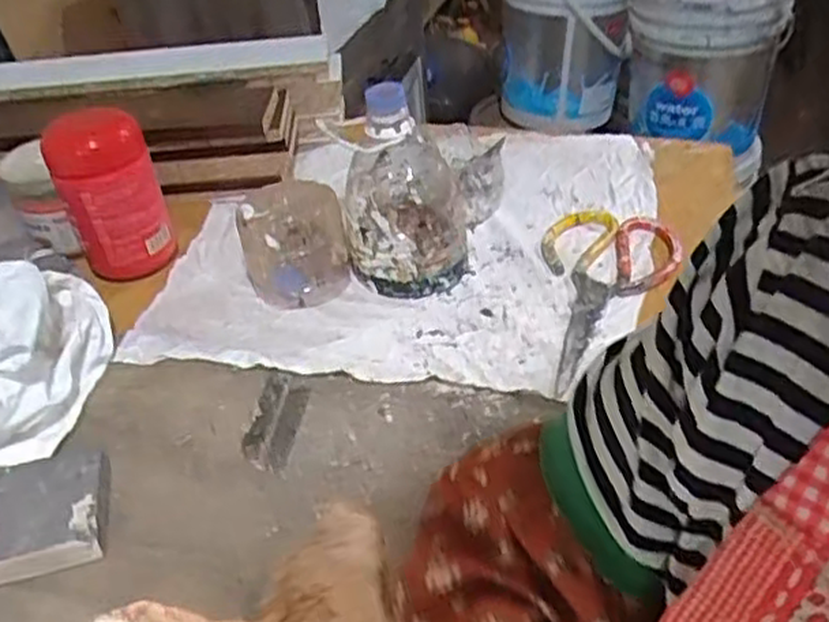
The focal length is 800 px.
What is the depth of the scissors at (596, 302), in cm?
66.2
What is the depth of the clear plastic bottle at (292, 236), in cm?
68.1
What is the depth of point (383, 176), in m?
0.62
